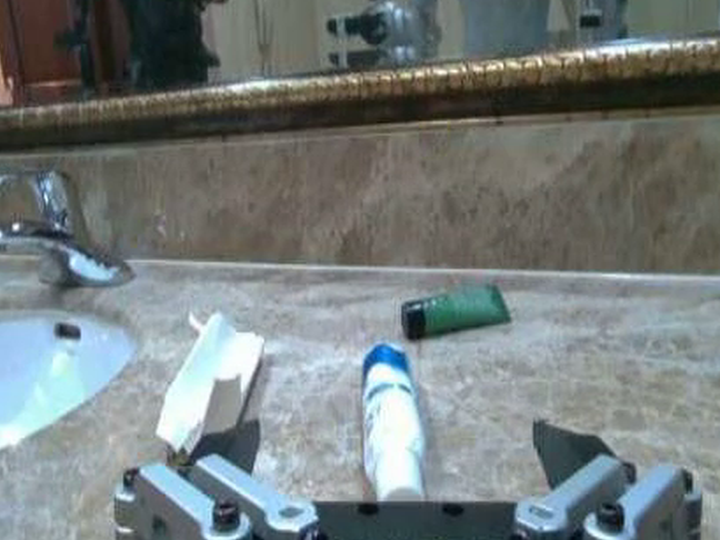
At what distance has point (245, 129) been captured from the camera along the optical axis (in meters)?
0.722

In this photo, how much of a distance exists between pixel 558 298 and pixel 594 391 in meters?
0.149

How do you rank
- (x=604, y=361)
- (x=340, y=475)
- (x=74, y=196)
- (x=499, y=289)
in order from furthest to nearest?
(x=74, y=196) > (x=499, y=289) > (x=604, y=361) > (x=340, y=475)

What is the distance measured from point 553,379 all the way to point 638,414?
0.068 meters

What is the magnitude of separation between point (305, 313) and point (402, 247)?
0.456 ft

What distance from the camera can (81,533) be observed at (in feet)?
1.172

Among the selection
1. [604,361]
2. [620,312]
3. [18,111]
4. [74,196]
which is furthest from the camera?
[18,111]

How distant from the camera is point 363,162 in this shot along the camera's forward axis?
0.674 metres

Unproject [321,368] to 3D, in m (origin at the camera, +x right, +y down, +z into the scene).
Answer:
(-0.034, 0.064, 0.504)

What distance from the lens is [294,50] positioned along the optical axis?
2.984 m

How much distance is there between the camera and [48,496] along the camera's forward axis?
39.2cm

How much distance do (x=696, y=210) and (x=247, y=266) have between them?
0.517 metres

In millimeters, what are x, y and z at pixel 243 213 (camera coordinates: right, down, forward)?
(-151, -55, 747)

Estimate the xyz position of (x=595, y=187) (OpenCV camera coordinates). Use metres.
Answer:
(0.244, -0.064, 0.588)

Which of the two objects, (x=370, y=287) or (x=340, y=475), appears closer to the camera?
(x=340, y=475)

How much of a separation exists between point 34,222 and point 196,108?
8.83 inches

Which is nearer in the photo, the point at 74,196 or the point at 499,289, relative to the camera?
the point at 499,289

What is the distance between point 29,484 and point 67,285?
415 millimetres

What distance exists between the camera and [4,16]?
2.381 meters

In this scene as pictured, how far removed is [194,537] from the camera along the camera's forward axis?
12.4 centimetres

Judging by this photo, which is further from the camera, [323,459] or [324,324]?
[324,324]

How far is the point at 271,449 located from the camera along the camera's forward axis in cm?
41.2

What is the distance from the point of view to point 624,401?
41.2cm
